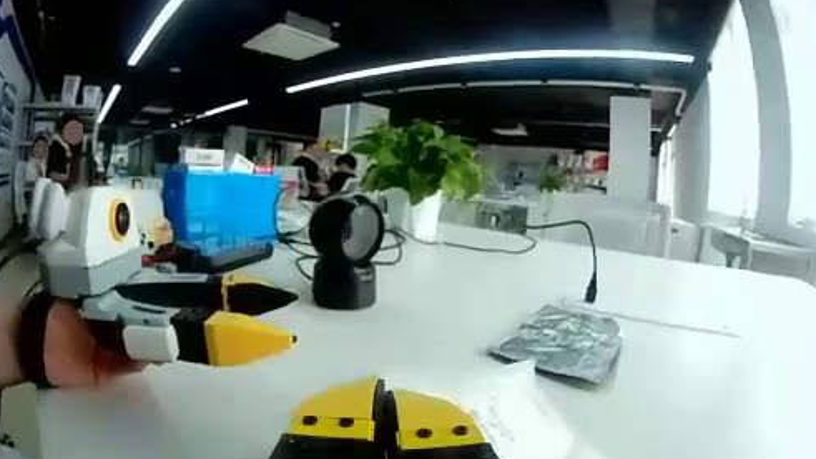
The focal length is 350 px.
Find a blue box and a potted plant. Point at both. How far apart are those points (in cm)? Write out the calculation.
Blue box: pixel (220, 212), depth: about 61.0 cm
Potted plant: pixel (419, 160), depth: about 86.8 cm
Difference across the image: about 41.1 cm
Depth difference = 86.8 - 61.0 = 25.8 cm
Straight-line distance = sqrt(difference across the image^2 + depth difference^2) = sqrt(41.1^2 + 25.8^2) = 48.5 cm
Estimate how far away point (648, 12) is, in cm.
232.6
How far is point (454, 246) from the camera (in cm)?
83.4
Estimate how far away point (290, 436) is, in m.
0.072
